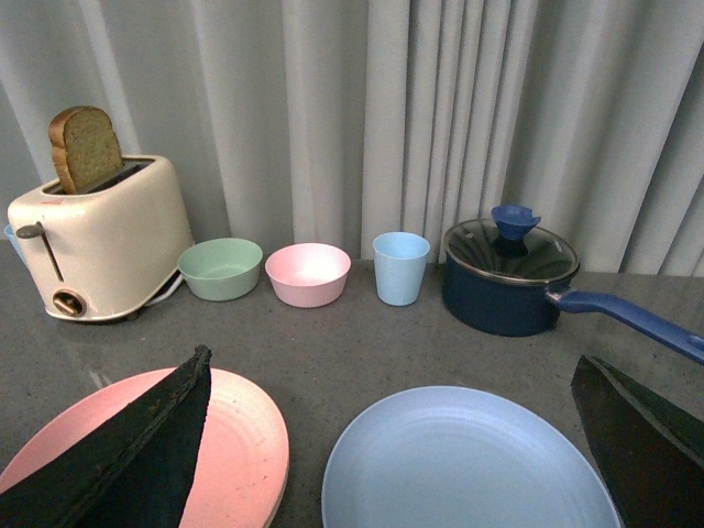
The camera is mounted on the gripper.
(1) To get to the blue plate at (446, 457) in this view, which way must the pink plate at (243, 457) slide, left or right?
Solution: Right.
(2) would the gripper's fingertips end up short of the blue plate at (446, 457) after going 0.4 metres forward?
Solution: No.
